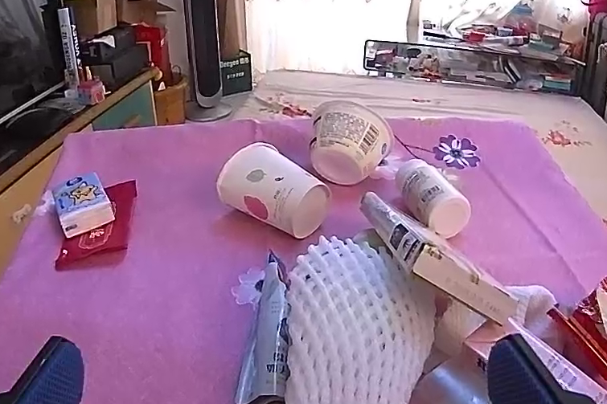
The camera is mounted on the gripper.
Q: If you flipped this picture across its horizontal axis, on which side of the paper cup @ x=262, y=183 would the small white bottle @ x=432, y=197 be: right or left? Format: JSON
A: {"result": "right"}
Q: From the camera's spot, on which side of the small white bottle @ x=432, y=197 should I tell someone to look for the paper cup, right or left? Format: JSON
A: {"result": "left"}
